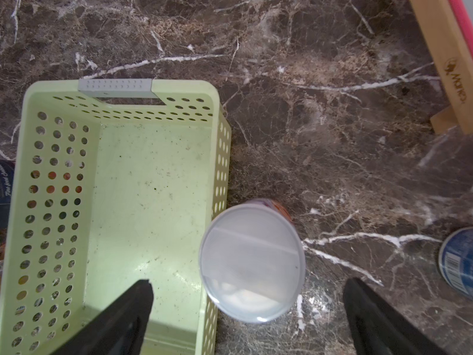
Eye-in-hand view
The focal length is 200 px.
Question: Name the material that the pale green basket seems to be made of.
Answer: Plastic

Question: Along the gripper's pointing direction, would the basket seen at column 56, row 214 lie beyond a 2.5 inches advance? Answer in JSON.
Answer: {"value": true}

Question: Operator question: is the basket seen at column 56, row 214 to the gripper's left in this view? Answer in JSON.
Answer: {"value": true}

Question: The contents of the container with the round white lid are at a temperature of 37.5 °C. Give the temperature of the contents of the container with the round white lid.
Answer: 37.5 °C

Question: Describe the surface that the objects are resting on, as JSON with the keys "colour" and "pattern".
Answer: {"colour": "dark brown", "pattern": "marbled with white veins"}

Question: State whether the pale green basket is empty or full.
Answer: The pale green basket is empty.

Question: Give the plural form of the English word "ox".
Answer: Oxen

